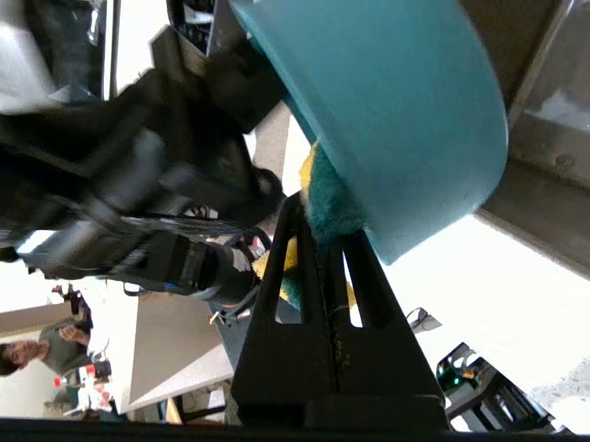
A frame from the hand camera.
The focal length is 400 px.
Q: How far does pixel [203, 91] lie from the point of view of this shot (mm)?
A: Approximately 186 mm.
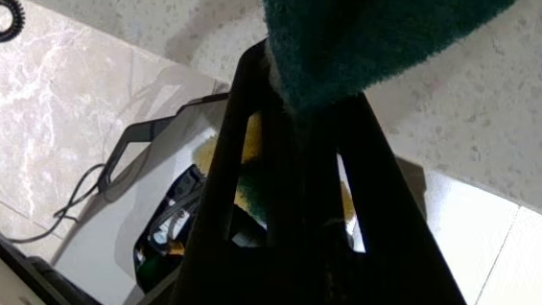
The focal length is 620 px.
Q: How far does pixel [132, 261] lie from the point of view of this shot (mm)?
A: Approximately 1103 mm.
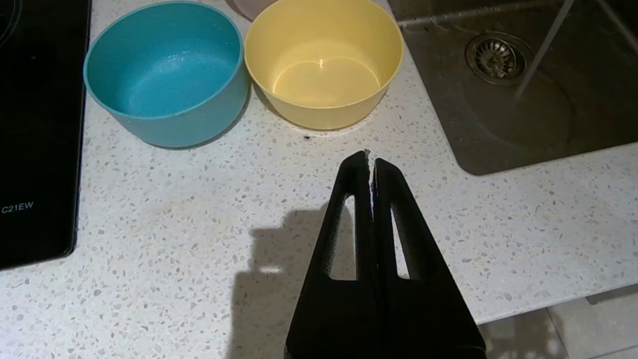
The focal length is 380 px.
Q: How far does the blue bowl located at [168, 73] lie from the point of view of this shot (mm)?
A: Approximately 339 mm.
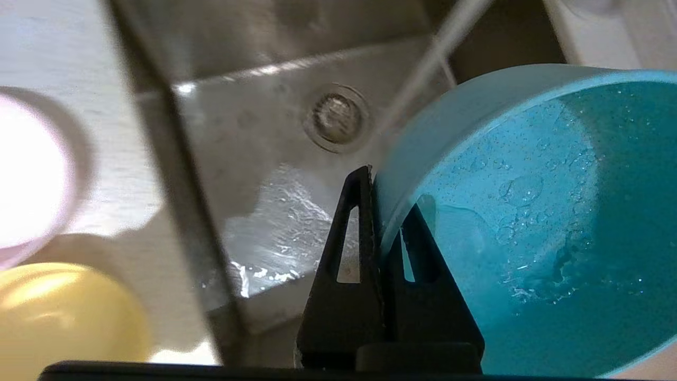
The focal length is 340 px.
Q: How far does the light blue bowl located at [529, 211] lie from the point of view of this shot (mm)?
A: Approximately 158 mm.
